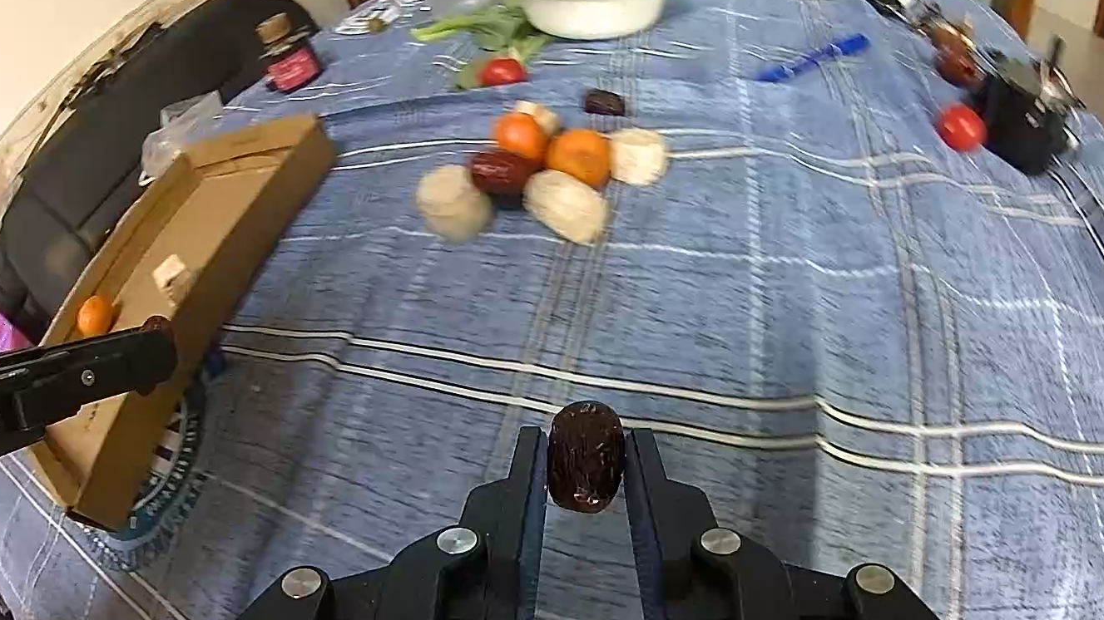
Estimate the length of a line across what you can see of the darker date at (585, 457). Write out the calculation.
True span ≈ 2.7 cm
Edges: (584, 513), (588, 401)
Apparent span = √((588 - 584)² + (513 - 401)²) = 112 px
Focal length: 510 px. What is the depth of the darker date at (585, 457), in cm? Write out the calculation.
Depth = focal length × true span / apparent span = 510 × 2.7 / 112 = 12.3 cm
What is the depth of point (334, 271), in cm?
25.3
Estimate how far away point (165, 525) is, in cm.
17.2
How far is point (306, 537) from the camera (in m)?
0.17
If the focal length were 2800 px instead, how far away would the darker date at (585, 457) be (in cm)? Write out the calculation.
Depth = focal length × true span / apparent span = 2800 × 2.7 / 112 = 67.5 cm
